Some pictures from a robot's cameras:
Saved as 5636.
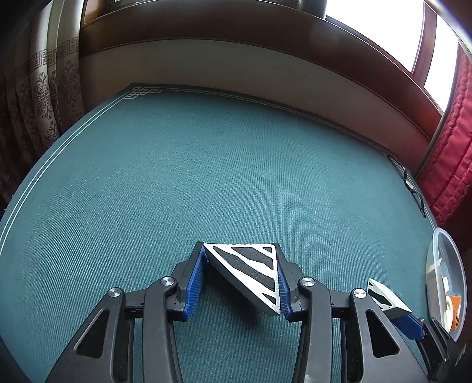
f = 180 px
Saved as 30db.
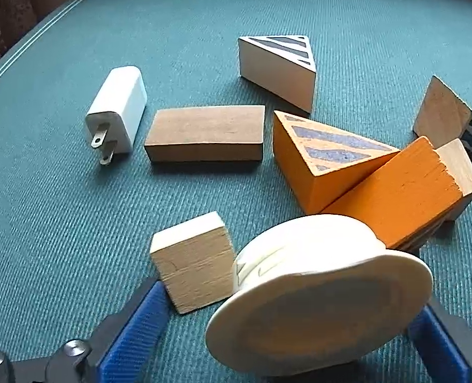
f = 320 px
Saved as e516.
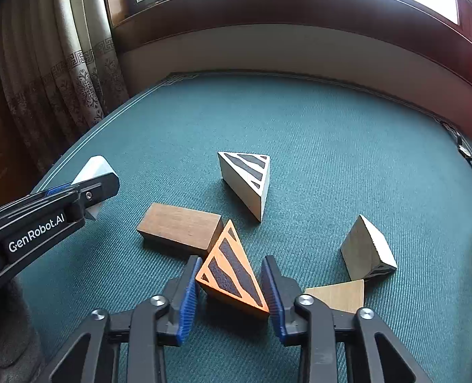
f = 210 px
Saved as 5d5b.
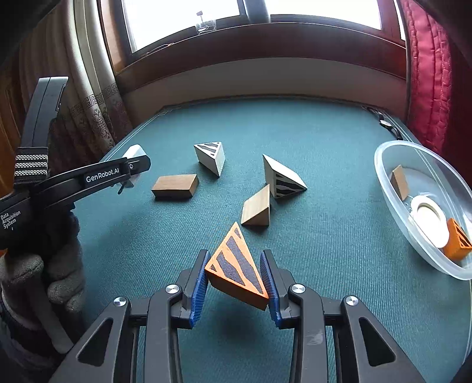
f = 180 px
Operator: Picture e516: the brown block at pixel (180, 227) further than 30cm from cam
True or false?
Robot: False.
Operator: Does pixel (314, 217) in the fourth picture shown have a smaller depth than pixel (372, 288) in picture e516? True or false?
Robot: False.
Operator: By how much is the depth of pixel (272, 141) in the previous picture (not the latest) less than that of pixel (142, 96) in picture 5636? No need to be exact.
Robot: 7cm.
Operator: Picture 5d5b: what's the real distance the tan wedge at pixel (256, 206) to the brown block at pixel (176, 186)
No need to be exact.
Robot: Around 11cm.
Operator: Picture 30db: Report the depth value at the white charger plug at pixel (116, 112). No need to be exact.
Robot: Around 15cm.
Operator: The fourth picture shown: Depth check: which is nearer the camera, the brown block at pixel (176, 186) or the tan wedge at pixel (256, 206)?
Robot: The tan wedge.
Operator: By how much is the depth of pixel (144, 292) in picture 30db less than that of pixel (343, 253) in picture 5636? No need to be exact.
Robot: 4cm.
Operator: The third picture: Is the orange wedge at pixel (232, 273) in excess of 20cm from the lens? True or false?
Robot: False.
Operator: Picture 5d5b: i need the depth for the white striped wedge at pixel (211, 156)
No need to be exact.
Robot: Around 22cm.
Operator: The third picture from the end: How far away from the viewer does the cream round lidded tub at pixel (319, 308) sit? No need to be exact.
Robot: Around 7cm.
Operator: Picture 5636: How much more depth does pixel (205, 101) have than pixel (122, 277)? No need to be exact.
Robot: Around 19cm.
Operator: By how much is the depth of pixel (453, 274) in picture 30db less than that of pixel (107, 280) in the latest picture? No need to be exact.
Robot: 4cm.
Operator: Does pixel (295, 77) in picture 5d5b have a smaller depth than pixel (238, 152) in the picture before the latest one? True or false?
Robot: False.
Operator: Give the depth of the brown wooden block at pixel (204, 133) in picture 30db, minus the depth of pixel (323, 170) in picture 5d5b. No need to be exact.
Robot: -6cm.
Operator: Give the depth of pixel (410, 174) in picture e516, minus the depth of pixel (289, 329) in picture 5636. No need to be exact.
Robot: 7cm.
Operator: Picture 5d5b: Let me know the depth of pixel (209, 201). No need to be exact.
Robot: Around 21cm.
